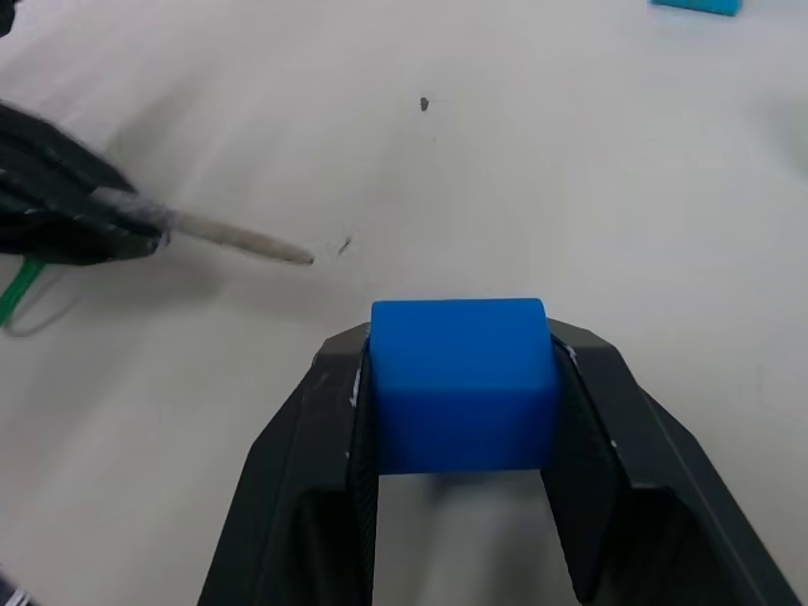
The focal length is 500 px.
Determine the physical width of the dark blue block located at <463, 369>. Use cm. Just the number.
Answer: 2.8
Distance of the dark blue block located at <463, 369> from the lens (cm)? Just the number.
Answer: 7.5
